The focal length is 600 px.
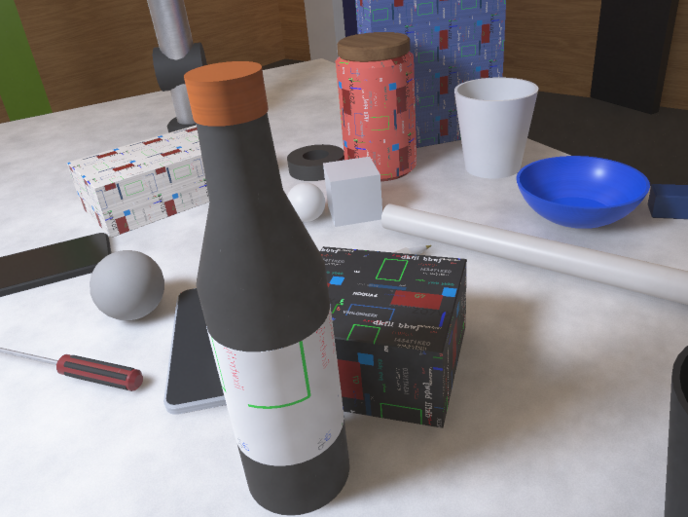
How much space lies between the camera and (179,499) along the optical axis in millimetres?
342

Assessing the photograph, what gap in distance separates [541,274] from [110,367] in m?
0.344

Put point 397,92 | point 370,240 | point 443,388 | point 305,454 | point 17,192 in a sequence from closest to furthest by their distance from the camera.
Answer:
point 305,454 < point 443,388 < point 370,240 < point 397,92 < point 17,192

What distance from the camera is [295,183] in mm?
700

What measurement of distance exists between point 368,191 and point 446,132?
22.7 cm

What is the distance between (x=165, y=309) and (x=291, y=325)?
27.2 cm

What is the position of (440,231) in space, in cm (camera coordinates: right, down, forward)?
(8.8, -2.5, 53.9)

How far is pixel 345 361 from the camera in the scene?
36.2 cm

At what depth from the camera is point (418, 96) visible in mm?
728

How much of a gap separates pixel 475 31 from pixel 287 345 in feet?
1.861

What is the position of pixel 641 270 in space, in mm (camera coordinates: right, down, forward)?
(227, 9, 449)

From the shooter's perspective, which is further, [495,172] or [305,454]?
[495,172]

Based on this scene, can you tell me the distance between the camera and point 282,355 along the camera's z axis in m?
0.269

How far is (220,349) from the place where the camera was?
275mm

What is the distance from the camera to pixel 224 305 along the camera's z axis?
25.7cm

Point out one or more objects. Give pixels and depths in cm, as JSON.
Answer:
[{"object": "ball", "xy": [307, 201], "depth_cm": 58.9}, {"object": "cup", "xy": [494, 124], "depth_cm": 62.2}, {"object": "box", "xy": [439, 28], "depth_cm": 69.2}, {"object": "screwdriver", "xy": [85, 369], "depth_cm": 42.5}]

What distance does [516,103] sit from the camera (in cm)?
60.8

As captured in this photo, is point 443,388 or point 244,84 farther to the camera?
point 443,388
